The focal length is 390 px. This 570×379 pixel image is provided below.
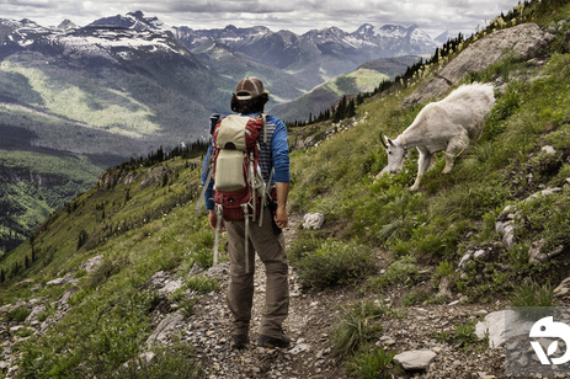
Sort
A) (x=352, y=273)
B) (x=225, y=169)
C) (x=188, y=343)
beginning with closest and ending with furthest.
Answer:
(x=225, y=169) < (x=188, y=343) < (x=352, y=273)

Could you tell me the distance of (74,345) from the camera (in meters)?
8.84

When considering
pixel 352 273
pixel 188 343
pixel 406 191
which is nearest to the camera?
pixel 188 343

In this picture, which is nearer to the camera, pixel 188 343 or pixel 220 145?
pixel 220 145

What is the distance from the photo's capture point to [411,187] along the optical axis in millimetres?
10569

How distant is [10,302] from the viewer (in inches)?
720

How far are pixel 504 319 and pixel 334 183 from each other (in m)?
10.2

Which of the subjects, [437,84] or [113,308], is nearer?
[113,308]

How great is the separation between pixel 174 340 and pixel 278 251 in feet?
8.28

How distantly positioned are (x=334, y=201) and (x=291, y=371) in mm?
7123

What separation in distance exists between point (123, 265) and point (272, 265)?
1229 cm

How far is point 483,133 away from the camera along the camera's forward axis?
35.9ft

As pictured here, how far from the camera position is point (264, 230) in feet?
21.3

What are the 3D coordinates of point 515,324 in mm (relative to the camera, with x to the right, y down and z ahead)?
(2960, 1720, 4923)

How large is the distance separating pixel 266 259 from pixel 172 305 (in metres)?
3.65

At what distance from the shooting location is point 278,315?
684 centimetres

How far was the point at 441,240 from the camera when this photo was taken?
7588 millimetres

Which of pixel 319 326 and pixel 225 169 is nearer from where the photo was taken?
pixel 225 169

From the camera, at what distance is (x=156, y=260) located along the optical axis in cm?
1363

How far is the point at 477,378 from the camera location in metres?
4.64

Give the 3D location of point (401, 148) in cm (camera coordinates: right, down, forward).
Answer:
(341, -121, 1099)

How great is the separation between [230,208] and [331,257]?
3.29 m

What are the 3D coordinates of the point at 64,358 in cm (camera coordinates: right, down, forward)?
(-423, 324, 807)
